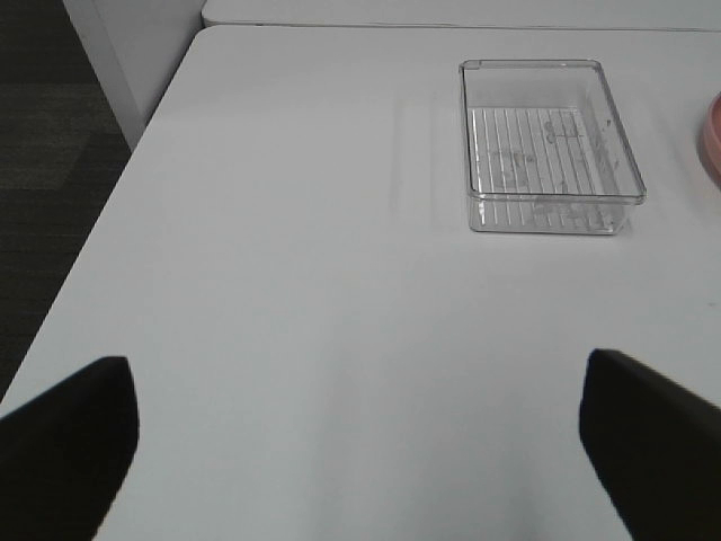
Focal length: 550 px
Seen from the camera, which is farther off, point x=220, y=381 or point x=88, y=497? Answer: point x=220, y=381
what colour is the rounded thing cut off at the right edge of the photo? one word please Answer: red
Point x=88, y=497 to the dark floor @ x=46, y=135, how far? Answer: 184.8 cm
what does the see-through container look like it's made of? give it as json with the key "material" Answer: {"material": "clear plastic"}
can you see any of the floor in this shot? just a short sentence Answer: yes, some dark floor shows on the left.
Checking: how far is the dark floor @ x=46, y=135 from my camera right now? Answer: 168.0 cm
